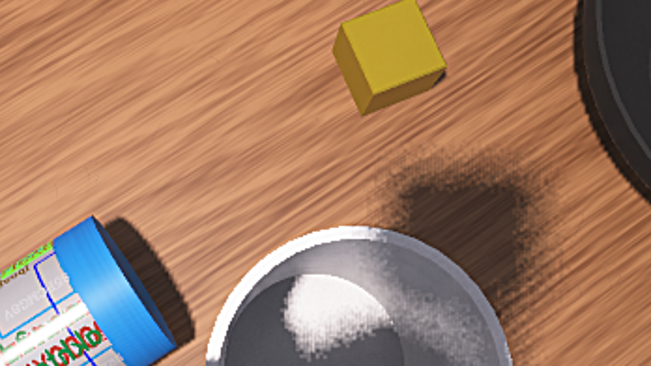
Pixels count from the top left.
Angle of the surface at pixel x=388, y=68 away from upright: 90 degrees
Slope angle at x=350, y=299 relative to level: 0 degrees
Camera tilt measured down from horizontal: 77 degrees
